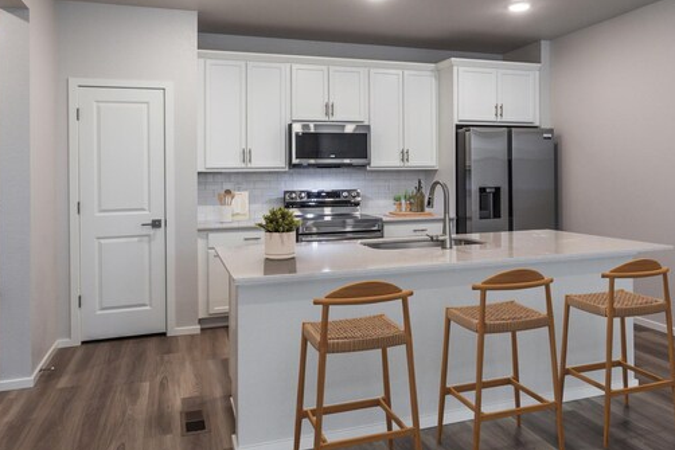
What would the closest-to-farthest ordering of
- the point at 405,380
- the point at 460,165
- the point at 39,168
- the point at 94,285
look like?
1. the point at 405,380
2. the point at 39,168
3. the point at 94,285
4. the point at 460,165

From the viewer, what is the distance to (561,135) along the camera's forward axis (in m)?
5.62

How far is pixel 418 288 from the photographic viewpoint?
9.41 ft

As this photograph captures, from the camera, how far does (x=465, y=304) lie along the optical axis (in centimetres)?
295

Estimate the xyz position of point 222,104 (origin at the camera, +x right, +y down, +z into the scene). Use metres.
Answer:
(-1.00, -1.05, 5.05)

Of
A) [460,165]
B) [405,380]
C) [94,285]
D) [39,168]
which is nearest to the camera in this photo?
[405,380]

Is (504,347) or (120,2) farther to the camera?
(120,2)

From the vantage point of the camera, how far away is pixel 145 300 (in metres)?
4.70

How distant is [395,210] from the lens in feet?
19.3

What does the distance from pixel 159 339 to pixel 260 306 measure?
2.38 metres

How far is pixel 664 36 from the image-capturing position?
4.47 meters

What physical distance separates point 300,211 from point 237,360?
2930 millimetres

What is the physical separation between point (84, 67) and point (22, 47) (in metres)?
0.93

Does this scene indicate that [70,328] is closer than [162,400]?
No

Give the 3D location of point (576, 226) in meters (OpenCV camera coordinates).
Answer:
(2.30, 0.01, 5.47)

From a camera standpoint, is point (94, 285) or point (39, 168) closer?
point (39, 168)

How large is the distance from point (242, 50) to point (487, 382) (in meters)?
4.03

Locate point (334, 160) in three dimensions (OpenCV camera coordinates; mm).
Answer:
(-29, -592, 5305)

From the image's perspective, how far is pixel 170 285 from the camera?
472cm

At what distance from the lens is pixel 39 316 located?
383 centimetres

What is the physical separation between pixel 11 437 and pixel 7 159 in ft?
5.39

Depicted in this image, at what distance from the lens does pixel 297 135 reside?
5.17 meters

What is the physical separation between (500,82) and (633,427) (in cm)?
372
